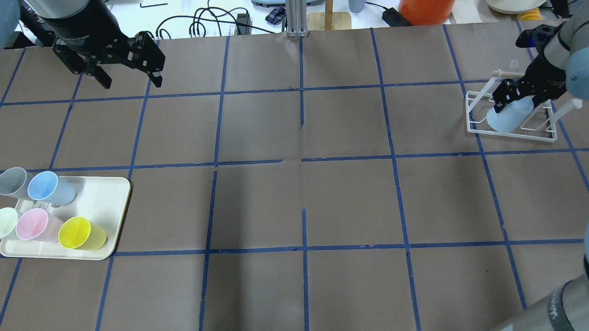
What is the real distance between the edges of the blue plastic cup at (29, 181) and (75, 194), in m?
0.106
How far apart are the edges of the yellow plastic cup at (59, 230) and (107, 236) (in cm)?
10.1
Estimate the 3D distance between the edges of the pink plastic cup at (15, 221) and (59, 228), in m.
0.098
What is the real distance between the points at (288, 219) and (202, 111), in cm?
42.9
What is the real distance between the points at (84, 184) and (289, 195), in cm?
56.8
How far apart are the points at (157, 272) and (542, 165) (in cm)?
101.4
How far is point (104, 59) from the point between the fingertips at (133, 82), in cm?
7.4
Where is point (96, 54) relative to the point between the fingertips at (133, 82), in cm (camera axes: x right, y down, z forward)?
-1.2, -1.9, -8.6
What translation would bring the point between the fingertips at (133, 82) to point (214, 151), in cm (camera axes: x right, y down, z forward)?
5.3, 10.4, 34.9
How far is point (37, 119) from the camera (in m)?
0.994
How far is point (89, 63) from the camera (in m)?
0.493
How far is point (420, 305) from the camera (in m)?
0.718
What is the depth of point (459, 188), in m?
0.830
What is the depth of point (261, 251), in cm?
78.9
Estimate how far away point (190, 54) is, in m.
1.073
